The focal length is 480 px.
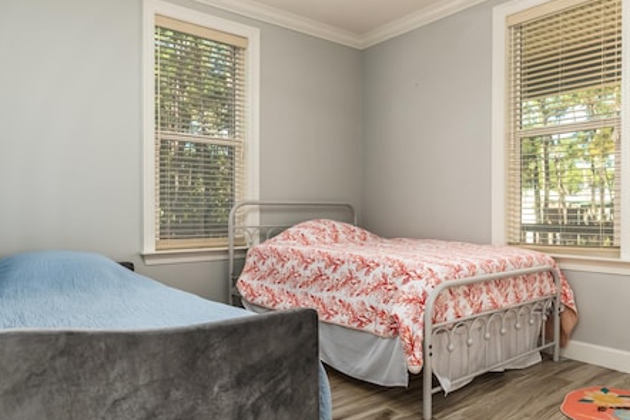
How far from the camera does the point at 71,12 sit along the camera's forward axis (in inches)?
118

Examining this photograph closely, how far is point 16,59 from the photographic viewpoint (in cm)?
280

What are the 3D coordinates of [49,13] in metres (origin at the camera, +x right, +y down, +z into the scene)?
(-1.59, -1.17, 2.91)

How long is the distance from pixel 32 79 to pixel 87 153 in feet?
1.66

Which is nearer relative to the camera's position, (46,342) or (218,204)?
(46,342)

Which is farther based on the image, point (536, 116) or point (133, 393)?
point (536, 116)

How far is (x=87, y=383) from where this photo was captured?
1168 millimetres

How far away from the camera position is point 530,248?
3172 mm

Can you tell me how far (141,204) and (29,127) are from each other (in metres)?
0.78

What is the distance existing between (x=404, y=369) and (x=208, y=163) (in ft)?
6.96

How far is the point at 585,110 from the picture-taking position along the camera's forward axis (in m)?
2.94

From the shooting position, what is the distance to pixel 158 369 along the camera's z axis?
4.18 feet

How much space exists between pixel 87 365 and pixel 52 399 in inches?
4.0

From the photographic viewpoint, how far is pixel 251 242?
147 inches

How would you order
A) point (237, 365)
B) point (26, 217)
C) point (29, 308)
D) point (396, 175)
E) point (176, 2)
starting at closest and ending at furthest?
point (237, 365), point (29, 308), point (26, 217), point (176, 2), point (396, 175)

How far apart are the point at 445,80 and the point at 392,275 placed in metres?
2.02

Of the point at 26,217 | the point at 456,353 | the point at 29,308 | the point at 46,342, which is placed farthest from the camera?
the point at 26,217

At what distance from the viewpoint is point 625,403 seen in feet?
7.43

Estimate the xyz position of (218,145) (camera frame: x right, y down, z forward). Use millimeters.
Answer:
(-723, -482, 3634)

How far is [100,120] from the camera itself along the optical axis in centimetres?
308

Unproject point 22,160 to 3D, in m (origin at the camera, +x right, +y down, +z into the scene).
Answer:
(-1.69, -0.29, 2.81)

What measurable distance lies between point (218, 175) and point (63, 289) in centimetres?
152

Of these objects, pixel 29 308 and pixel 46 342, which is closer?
pixel 46 342
